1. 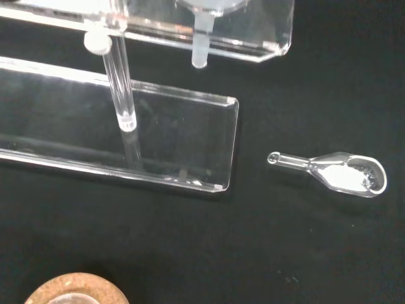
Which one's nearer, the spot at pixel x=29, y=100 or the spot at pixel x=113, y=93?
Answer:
The spot at pixel x=113, y=93 is the nearer one.
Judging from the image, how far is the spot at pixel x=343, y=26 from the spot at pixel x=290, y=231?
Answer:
Roughly 24.4 cm in a straight line.
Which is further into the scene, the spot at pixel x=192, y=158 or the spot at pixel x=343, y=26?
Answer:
The spot at pixel x=343, y=26 is farther.
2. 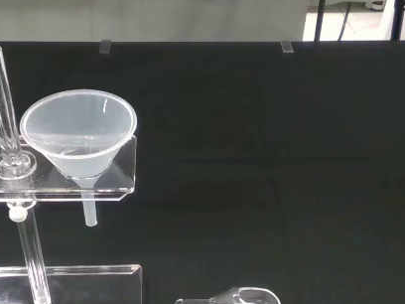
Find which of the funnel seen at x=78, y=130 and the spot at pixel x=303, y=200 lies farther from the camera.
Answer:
The spot at pixel x=303, y=200.
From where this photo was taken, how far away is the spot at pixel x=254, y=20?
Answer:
138.6 cm or so.
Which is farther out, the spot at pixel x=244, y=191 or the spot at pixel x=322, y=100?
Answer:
It's the spot at pixel x=322, y=100.
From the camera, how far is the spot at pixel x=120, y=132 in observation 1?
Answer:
35.4 cm or so.
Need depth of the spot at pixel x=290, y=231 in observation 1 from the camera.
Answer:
Estimated at 33.5 cm.
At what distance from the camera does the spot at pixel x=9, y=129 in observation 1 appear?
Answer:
I'd say 34.5 cm.
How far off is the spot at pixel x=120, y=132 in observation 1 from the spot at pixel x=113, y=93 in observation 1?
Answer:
Looks like 6.6 cm.
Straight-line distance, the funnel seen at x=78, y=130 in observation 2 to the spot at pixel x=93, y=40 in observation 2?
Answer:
Estimated: 91.3 cm.
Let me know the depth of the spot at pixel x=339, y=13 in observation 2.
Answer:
Estimated at 274.5 cm.
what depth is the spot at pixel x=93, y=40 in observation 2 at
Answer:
Close to 137.9 cm.
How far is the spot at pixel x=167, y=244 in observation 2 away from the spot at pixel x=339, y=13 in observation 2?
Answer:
I get 228.1 cm.
